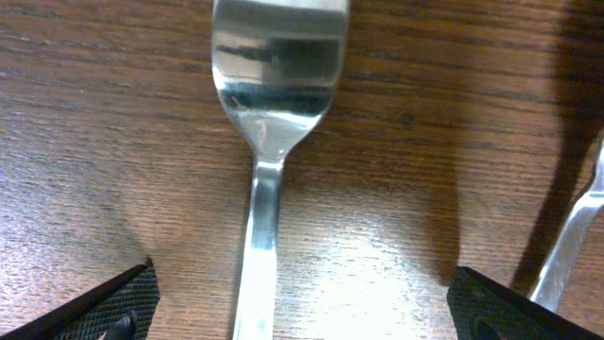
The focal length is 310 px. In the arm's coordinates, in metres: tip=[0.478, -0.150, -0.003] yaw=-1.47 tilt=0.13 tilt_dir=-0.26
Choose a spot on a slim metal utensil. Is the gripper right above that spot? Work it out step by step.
Slim metal utensil: at (277, 37)
Going straight down, the gripper lands at: (298, 273)
Offset right in the picture ≈ -0.005 m
Offset up in the picture ≈ 0.069 m
Picture right, in the arm's axes = (cos(yaw), sin(yaw)) = (cos(-1.47), sin(-1.47)) = (0.101, -0.995)
Picture up, in the arm's axes = (-sin(yaw), cos(yaw)) = (0.995, 0.101)
Move = offset right × picture right + offset up × picture up = -0.005 × (0.101, -0.995) + 0.069 × (0.995, 0.101) = (0.068, 0.012) m
Goal = tip + move = (0.478, -0.150) + (0.068, 0.012) = (0.546, -0.138) m
Length of the move = √(0.068² + 0.012²) = 0.069 m
Lined up (within 0.02 m)? 0.069 ≥ 0.02, so no
